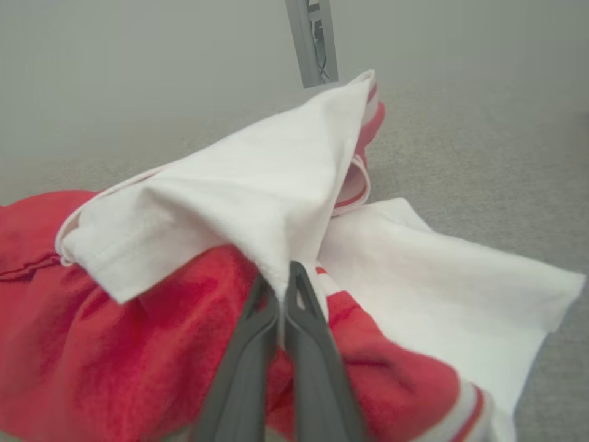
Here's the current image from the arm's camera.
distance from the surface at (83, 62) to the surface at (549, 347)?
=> 81.6 cm
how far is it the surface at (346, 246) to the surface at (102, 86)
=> 73.3 cm
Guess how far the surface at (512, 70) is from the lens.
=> 26.9 cm
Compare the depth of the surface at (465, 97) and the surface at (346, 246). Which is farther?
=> the surface at (465, 97)
